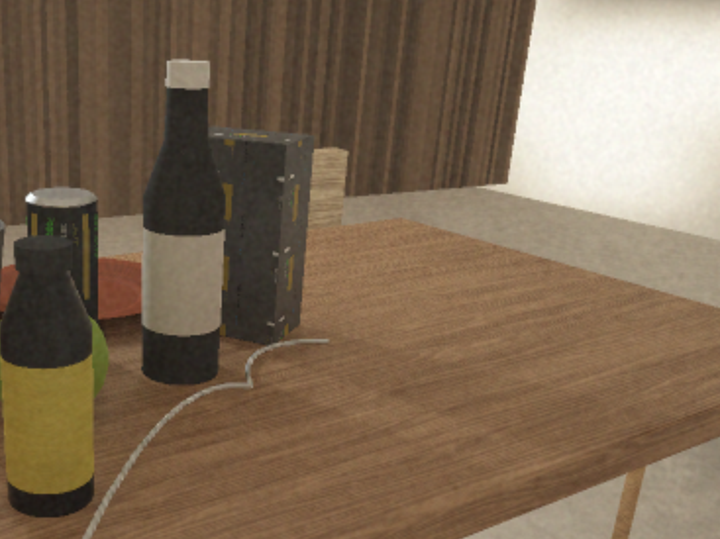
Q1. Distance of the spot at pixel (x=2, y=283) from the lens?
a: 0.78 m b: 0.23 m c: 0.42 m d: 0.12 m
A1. a

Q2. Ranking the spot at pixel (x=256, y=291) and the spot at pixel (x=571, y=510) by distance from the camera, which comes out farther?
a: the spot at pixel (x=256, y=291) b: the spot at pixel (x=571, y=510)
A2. b

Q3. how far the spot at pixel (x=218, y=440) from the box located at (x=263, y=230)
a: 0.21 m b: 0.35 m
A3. a

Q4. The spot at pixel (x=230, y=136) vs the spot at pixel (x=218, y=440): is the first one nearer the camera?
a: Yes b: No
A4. b

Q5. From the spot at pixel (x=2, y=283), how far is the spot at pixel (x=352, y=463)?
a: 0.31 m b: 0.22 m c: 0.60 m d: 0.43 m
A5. d

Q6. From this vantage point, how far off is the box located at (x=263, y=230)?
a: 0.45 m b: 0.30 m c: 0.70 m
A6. c

